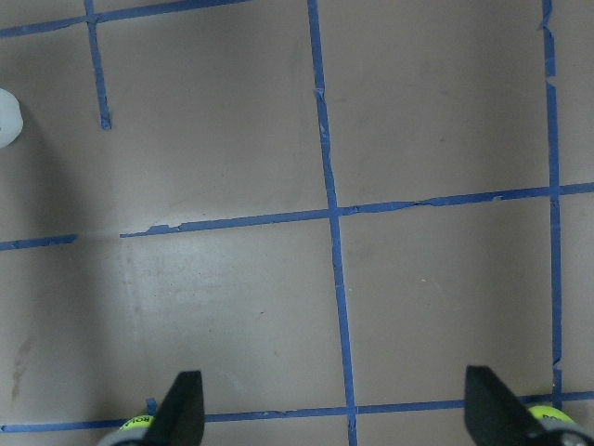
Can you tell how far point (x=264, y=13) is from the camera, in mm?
455 mm.
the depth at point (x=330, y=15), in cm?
45.1 cm.
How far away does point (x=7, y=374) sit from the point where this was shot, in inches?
21.3 in.
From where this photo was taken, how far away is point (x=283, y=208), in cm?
48.5 cm.
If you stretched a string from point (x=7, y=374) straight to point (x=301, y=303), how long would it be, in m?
0.389 m.
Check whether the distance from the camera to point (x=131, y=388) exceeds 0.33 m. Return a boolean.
True
